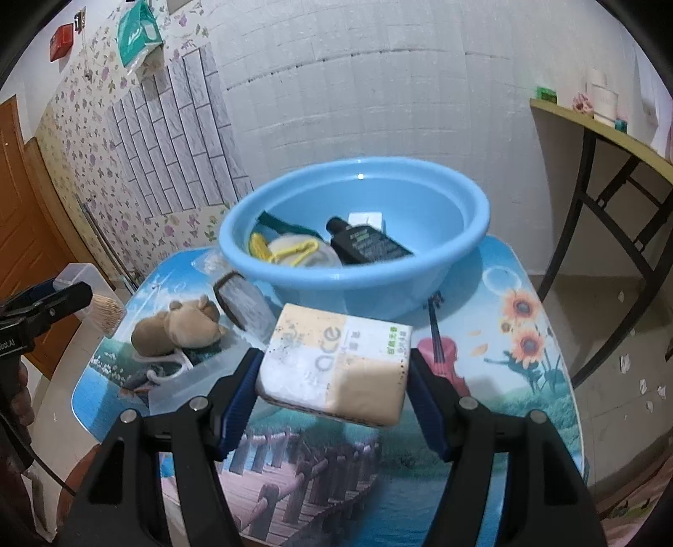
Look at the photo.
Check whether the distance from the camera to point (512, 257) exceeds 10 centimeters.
yes
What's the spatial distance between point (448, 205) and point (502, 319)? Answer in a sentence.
It comes to 13.1 centimeters.
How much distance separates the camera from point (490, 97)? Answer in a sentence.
Point (490, 97) sits about 45.9 centimeters away.
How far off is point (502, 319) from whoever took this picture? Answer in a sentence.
It's roughly 20.7 centimeters from the lens.
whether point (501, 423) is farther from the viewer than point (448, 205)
no
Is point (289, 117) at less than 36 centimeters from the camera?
no
